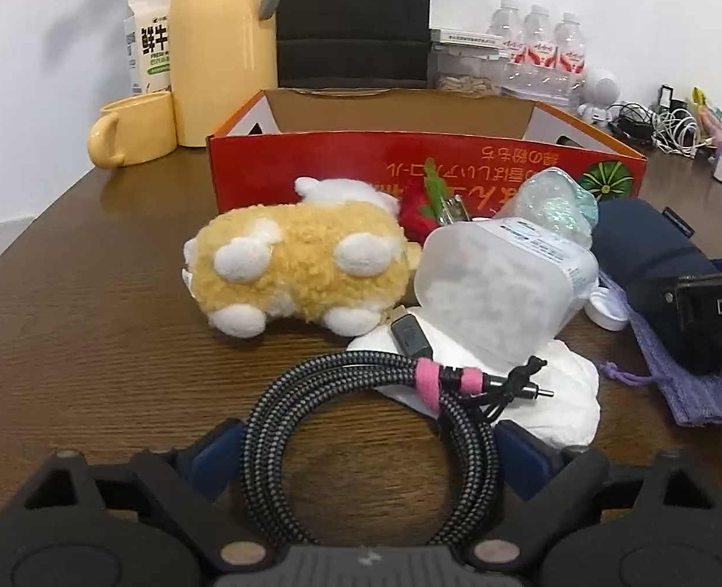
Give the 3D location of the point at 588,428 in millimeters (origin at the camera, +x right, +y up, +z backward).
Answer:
(93, -54, -153)

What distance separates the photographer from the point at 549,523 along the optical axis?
6.3 cm

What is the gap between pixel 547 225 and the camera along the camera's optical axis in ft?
0.741

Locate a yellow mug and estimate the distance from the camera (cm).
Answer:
(133,129), 44.4 cm

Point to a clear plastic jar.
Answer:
[496,286]

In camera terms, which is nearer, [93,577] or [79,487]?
[93,577]

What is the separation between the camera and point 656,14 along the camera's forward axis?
0.613 meters

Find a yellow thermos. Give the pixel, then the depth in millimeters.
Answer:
[223, 42], 429 millimeters

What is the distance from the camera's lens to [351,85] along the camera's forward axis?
0.605m

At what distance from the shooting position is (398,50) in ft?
1.899

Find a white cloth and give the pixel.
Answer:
(560,391)

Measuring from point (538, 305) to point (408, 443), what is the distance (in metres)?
0.075

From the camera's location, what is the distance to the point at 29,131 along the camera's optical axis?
65.6cm

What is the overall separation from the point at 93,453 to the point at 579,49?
87.9 cm

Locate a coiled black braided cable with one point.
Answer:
(270, 426)

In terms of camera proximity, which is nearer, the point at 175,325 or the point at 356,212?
the point at 356,212

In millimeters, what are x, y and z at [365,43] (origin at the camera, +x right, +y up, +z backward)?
(4, 372, -572)

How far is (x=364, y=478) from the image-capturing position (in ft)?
0.484

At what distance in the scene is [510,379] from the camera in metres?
0.149

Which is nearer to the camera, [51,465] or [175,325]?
[51,465]

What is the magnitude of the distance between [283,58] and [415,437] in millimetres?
597

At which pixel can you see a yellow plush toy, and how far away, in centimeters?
(299,269), 18.2 centimeters
